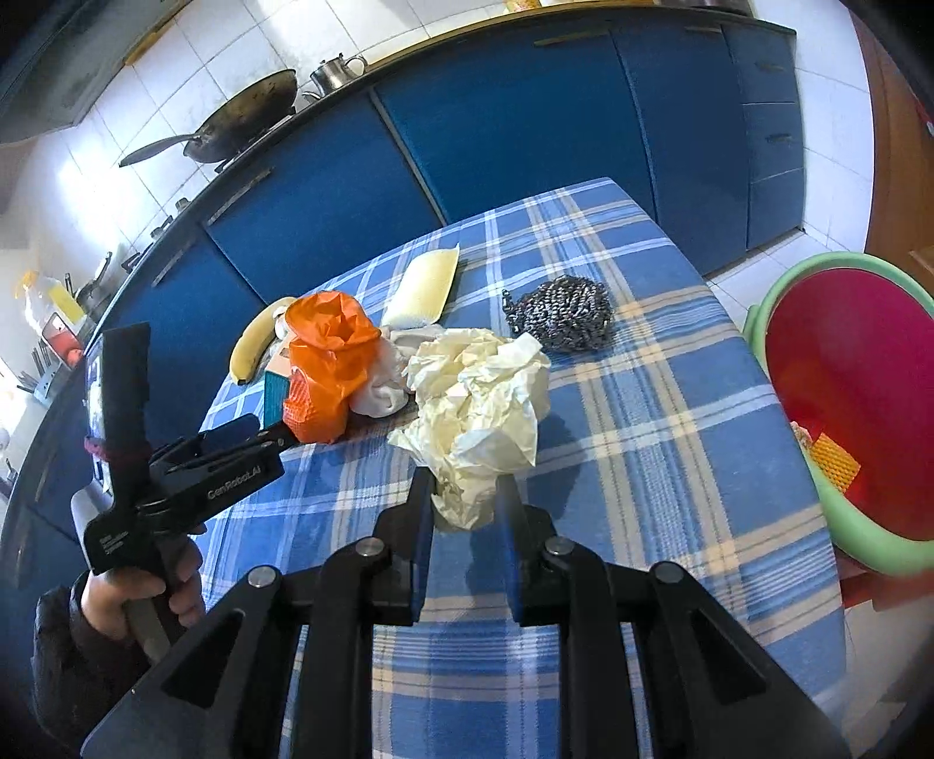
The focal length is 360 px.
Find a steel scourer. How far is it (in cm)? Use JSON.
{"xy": [567, 316], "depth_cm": 17.5}
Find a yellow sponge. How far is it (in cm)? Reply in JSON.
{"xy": [424, 286], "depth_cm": 28.3}
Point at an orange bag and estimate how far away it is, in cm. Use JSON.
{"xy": [327, 362], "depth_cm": 19.6}
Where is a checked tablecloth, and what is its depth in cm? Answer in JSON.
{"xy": [672, 421], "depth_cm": 15.0}
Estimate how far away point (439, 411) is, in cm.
12.0
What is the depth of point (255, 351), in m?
0.395
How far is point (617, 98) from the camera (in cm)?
47.6
